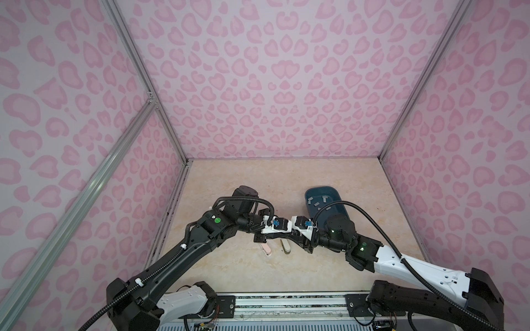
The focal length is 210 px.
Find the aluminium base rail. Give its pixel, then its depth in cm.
(360, 307), 74.4 cm
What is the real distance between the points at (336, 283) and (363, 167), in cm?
67.2
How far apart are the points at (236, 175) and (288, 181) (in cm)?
29.3
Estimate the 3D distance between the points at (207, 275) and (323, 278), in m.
0.460
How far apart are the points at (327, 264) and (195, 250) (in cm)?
58.8
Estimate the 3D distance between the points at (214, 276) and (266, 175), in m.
0.561
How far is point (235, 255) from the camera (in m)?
0.875
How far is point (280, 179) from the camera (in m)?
1.143
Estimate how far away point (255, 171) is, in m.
1.180
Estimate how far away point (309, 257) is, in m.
0.866
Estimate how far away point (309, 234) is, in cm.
63.7
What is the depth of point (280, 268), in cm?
84.1
